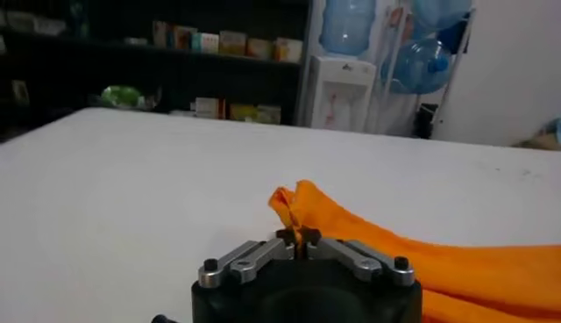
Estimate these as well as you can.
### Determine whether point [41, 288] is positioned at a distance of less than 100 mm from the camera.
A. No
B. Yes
A

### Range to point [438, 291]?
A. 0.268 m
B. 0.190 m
A

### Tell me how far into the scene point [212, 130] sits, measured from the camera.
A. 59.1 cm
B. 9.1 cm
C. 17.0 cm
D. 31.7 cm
A

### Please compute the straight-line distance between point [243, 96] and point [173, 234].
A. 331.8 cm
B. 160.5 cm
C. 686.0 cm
B

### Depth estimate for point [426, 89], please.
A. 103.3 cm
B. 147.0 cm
B

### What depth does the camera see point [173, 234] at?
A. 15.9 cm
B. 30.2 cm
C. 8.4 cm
B

